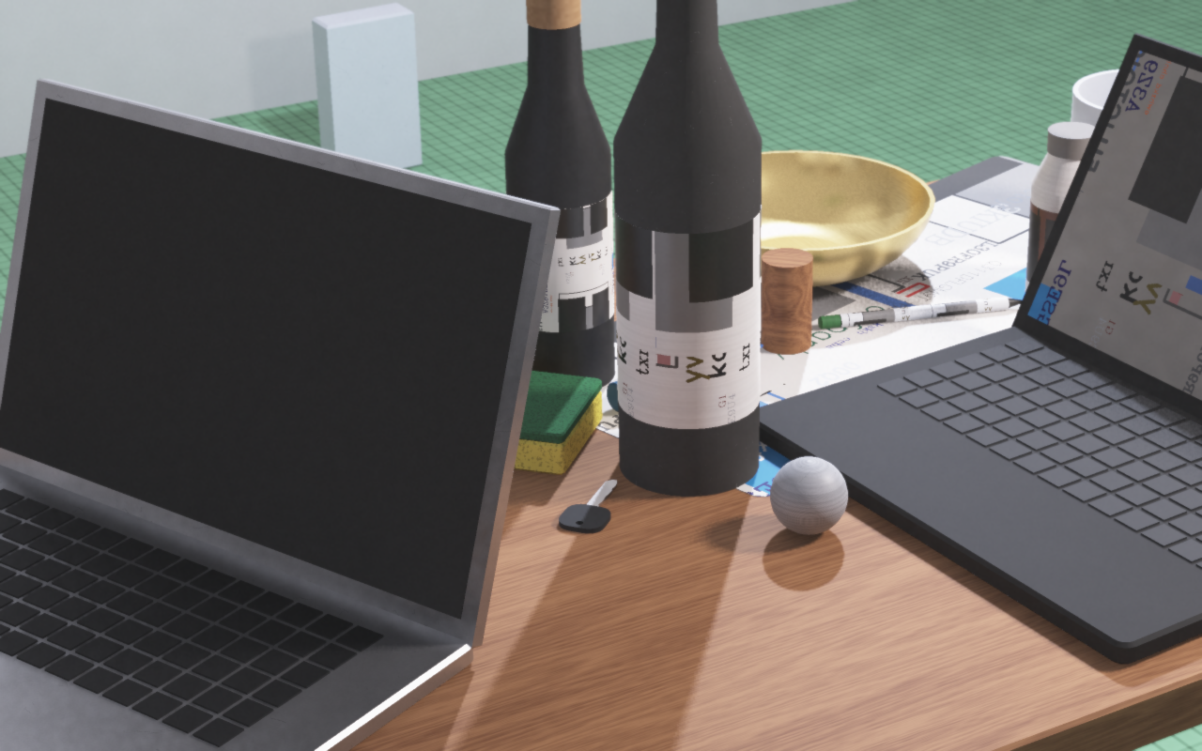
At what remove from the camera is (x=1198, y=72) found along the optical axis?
54.98 inches

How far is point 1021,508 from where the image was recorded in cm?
126.5

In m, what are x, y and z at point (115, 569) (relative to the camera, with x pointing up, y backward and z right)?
(-0.096, -1.228, -0.241)

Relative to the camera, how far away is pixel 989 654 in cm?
116.3

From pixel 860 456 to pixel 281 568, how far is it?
0.32 m

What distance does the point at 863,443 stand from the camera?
133.4cm

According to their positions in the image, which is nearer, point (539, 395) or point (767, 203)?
point (539, 395)

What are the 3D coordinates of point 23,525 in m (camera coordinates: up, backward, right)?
(-0.077, -1.269, -0.297)

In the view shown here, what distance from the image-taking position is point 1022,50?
13.918ft

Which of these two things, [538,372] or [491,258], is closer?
[491,258]

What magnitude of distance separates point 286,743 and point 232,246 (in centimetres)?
27.4

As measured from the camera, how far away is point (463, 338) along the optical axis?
1.16 metres

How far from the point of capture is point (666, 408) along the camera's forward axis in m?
1.29

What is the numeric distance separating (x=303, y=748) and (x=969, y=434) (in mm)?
438

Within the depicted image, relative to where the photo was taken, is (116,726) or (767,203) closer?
(116,726)

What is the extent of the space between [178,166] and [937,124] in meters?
2.78

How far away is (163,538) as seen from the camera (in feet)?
4.12
